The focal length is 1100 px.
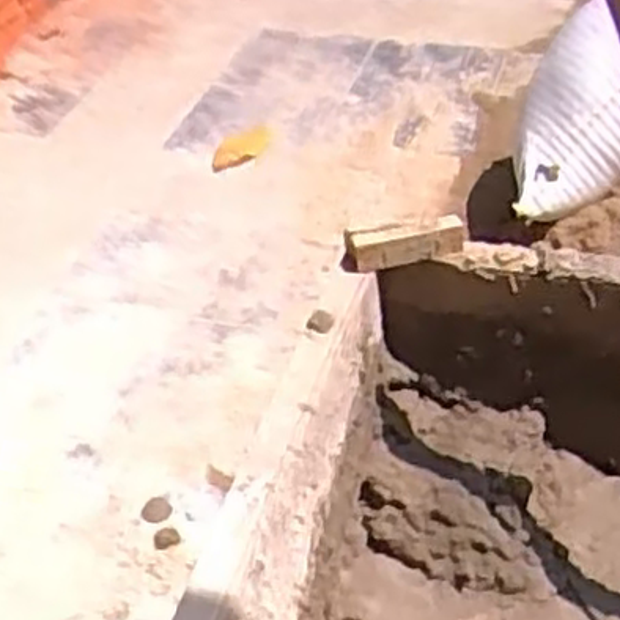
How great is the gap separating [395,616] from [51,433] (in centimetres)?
59.0

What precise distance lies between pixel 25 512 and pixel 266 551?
0.551 metres

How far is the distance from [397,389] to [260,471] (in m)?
0.394

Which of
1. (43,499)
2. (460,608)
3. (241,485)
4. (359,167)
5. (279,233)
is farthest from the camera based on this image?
(359,167)

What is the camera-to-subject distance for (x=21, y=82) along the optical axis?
2.291 metres

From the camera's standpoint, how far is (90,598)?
129.2 centimetres

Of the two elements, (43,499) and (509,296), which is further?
(43,499)

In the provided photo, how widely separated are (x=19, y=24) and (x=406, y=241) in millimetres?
1497

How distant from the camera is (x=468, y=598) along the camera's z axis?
48.78 inches

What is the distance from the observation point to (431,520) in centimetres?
126.8

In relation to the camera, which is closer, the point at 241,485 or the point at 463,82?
the point at 241,485

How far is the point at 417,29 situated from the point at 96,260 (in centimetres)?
111.4

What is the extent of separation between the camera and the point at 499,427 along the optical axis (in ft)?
4.434

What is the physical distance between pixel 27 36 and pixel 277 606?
68.98 inches

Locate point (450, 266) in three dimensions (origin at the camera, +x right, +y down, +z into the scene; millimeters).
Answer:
(162, -48, 1267)

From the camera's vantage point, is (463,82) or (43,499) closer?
(43,499)

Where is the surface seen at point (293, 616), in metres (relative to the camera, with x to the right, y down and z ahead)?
(-0.017, 0.307, 1.076)

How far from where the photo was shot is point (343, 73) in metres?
2.274

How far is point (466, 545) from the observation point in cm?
126.0

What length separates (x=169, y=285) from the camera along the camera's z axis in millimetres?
1773

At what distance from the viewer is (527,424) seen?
135.2 cm

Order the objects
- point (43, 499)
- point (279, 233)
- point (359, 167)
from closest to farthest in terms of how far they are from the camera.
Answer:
point (43, 499)
point (279, 233)
point (359, 167)

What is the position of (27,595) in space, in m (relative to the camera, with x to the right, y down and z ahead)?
(-0.339, 0.343, 1.299)
